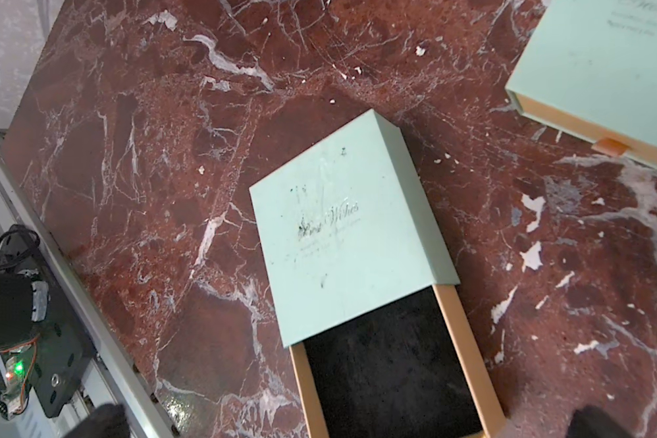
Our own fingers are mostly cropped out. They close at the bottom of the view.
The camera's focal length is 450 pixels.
Say whether the drawer-style jewelry box at 350,224 is less than 2.2 inches from the pincer tips. (Y/N)
N

